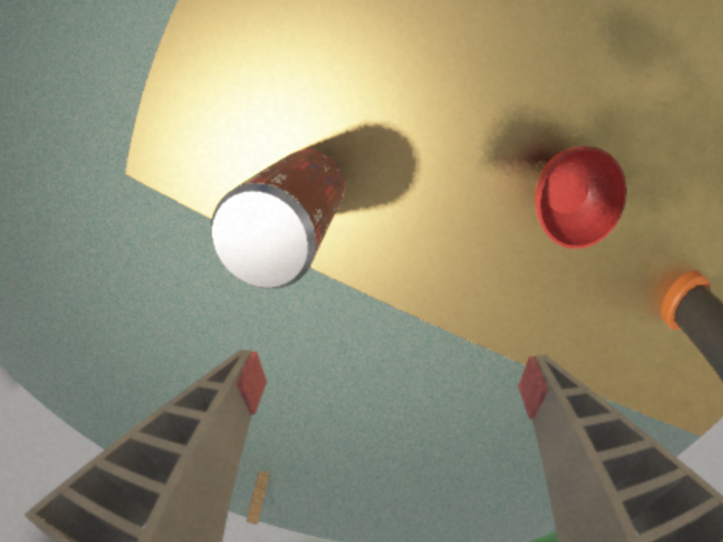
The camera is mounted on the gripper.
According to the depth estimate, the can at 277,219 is 169 millimetres from the camera.
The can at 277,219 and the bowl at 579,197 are 266 millimetres apart.
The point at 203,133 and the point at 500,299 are 340 millimetres apart.
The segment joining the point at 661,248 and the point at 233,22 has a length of 504 millimetres.
